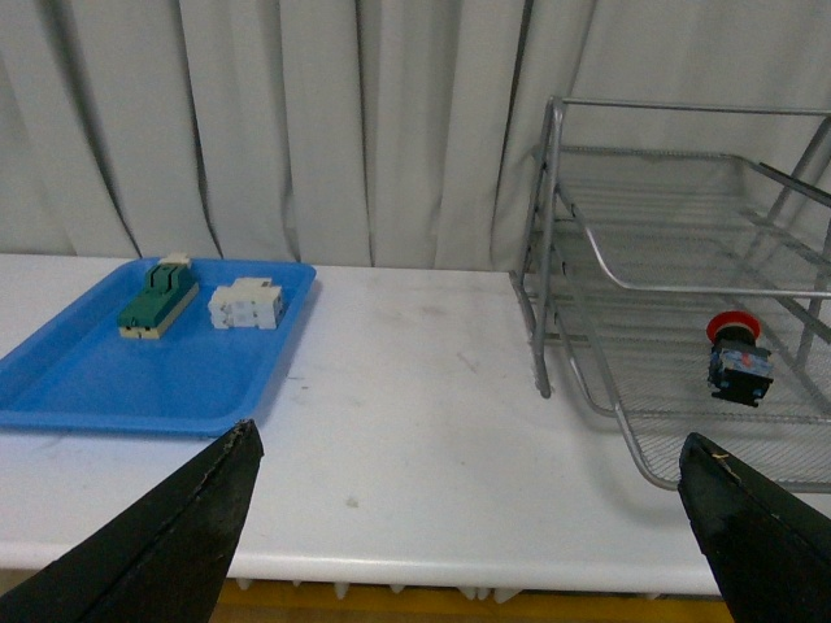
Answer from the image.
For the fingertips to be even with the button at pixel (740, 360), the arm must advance 23.1 cm.
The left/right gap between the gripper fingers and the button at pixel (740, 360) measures 22.8 cm to the right.
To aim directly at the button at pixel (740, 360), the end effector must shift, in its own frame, down.
